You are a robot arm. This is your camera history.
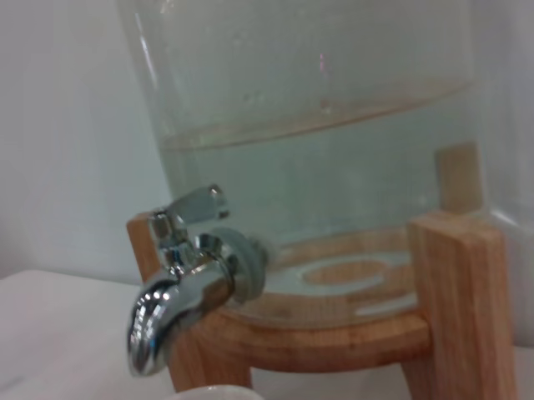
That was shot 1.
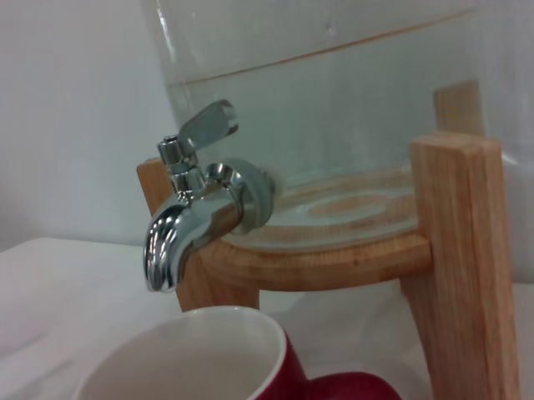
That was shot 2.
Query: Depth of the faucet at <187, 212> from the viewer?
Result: 7.7 inches.
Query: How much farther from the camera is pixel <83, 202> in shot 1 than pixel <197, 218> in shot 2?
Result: 15.3 inches.
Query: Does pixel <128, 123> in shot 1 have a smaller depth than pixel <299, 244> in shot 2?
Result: No.
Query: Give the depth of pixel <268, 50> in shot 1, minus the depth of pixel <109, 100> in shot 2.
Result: -13.6 inches.
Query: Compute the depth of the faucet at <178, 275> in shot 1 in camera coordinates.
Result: 7.5 inches.
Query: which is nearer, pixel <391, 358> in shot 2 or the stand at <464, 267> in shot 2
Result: The stand at <464, 267> in shot 2.
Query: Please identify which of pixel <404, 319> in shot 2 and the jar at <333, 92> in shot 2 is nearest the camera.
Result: The jar at <333, 92> in shot 2.
